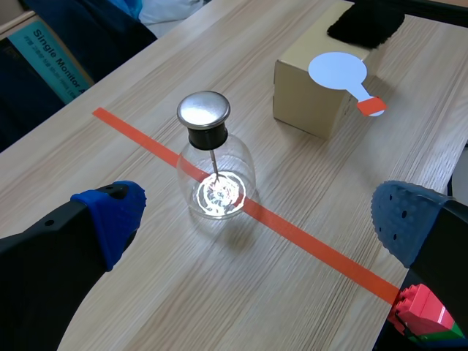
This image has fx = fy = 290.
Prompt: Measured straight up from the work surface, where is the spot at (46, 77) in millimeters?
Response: It's 21 millimetres up.

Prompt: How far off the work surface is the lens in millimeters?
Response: It's 337 millimetres up.

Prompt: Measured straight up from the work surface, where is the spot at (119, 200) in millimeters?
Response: Its height is 257 millimetres.

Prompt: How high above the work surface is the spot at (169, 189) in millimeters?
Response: It's 0 millimetres up.

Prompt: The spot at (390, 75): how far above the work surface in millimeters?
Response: It's 0 millimetres up.

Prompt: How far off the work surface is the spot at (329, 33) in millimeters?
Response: It's 107 millimetres up.

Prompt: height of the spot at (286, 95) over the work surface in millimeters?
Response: Its height is 53 millimetres.

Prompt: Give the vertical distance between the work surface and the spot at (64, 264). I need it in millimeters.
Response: Its height is 267 millimetres.

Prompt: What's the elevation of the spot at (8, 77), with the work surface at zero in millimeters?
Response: Its height is 59 millimetres.

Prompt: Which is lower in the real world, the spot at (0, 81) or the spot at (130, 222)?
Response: The spot at (0, 81) is lower.

